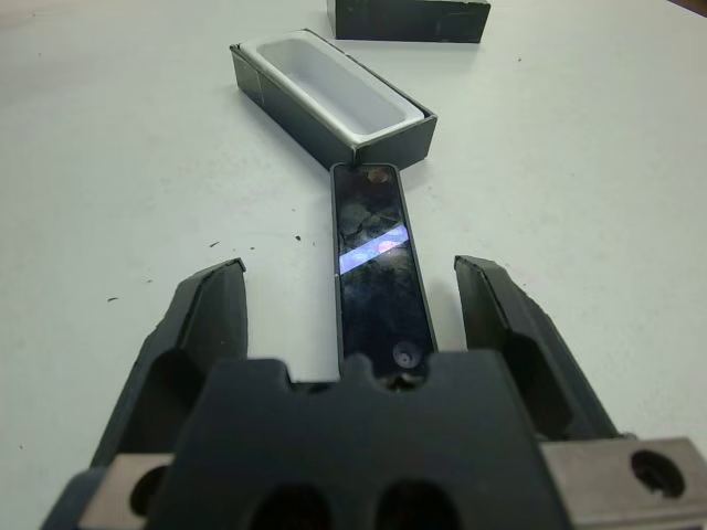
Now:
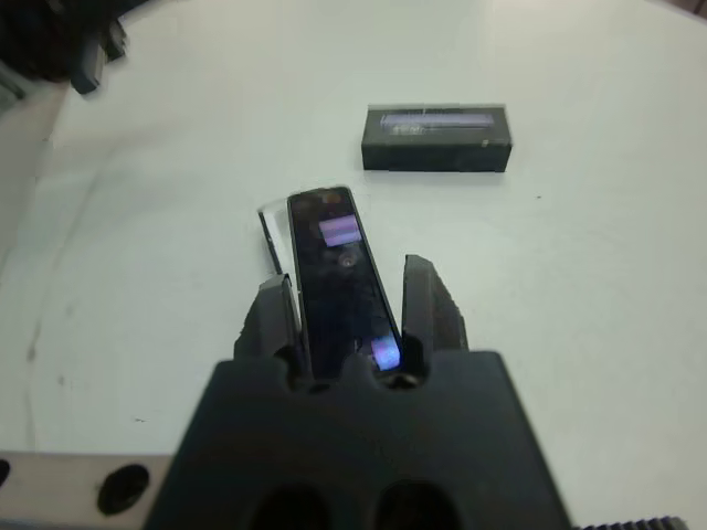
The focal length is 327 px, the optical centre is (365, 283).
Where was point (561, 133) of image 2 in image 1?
out of view
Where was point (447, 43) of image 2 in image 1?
out of view
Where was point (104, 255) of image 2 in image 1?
out of view
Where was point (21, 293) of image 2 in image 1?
out of view
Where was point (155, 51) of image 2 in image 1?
out of view
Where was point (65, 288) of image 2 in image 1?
out of view
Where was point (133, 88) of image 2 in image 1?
out of view
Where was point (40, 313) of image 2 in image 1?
out of view
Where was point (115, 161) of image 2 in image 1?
out of view
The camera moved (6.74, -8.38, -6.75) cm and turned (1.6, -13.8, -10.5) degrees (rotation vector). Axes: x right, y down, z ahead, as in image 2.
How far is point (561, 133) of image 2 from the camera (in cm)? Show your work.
Same point in image 1: out of view, so can't triangulate
Depth ≈ 27.6 cm
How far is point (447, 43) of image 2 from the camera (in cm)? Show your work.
Same point in image 1: out of view, so can't triangulate
Depth ≈ 39.1 cm
